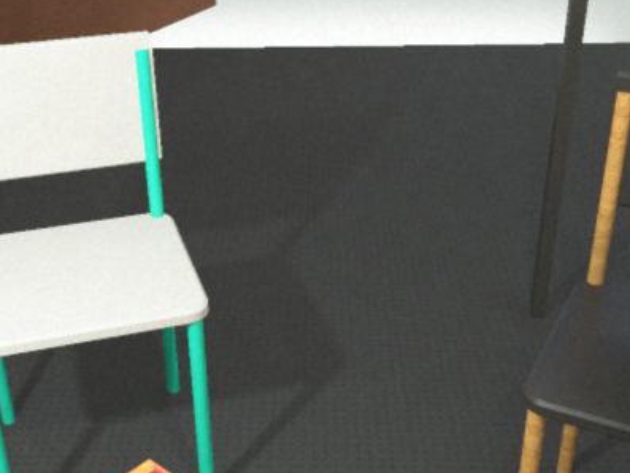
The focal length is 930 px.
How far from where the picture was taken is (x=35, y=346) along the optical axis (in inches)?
62.06

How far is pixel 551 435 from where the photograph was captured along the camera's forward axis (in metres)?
2.05

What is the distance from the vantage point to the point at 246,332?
2.41m

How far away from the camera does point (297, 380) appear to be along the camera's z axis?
2.23 meters

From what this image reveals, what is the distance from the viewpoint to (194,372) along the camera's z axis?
171.6cm

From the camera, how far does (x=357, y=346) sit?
235.2cm
